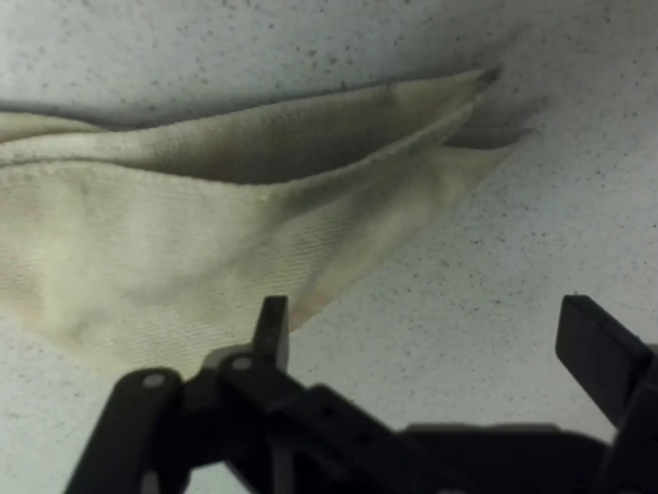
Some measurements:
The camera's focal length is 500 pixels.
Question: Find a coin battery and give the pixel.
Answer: There isn't a coin battery in this view.

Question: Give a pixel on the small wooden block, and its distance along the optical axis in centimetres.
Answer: There isn't a small wooden block in this view.

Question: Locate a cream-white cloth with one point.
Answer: x=157, y=240

